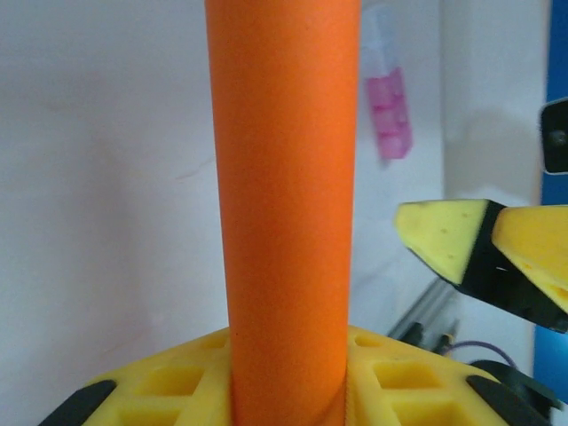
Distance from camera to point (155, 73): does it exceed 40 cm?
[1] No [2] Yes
[1]
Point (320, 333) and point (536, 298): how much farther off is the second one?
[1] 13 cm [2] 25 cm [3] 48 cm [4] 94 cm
[1]
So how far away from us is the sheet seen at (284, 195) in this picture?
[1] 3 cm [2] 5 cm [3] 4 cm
[2]
